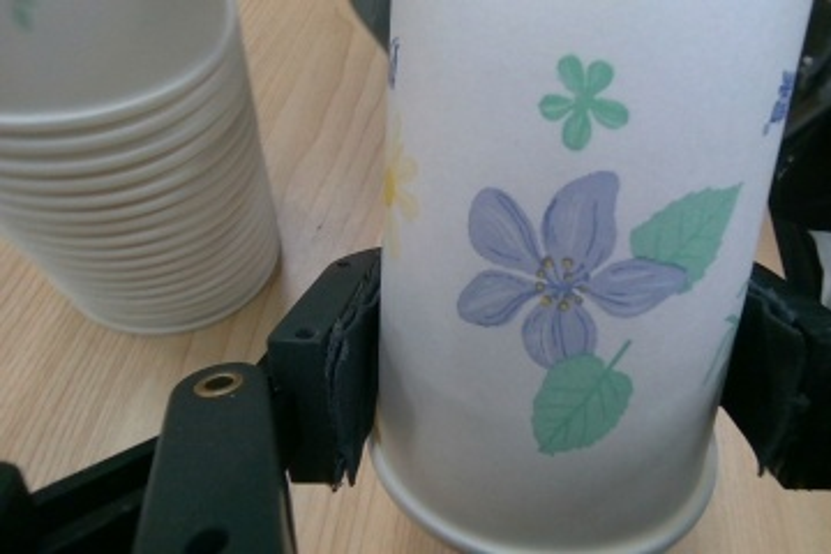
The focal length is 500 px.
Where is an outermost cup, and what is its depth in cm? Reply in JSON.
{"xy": [585, 111], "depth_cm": 5.7}
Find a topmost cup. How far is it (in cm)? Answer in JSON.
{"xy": [79, 84], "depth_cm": 9.1}
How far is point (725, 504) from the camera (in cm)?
18.3
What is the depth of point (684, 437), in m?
0.077
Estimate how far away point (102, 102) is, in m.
0.095
